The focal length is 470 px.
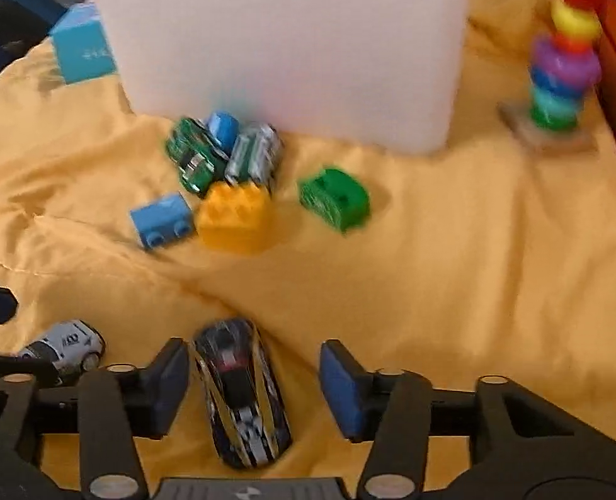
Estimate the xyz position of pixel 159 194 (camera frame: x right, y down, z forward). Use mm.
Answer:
(-92, -35, 283)

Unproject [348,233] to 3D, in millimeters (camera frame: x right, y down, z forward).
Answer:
(22, -9, 252)

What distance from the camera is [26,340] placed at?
20.8 centimetres

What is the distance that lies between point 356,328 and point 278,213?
8.9 centimetres

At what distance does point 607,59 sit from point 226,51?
35.4 cm

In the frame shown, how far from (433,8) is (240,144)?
5.53 inches

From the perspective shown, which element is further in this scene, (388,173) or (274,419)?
(388,173)

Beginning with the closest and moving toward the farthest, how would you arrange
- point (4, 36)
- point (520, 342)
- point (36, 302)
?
point (520, 342) → point (36, 302) → point (4, 36)

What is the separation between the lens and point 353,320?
8.34 inches

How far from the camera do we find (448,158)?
0.955ft

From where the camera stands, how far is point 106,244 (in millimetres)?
248

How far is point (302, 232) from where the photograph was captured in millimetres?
255

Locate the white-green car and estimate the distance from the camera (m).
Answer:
[66,346], 0.193 m

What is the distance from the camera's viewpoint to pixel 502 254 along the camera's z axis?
22.9cm

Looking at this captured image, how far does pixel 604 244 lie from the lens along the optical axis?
224 millimetres

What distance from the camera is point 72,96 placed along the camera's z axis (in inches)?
14.50

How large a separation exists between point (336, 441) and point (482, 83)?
31.5cm

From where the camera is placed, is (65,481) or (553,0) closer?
(65,481)
